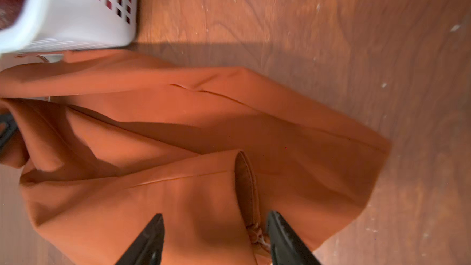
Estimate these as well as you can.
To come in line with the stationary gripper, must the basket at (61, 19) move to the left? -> No.
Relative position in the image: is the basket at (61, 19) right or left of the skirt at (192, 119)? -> left
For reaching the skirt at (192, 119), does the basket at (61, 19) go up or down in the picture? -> down
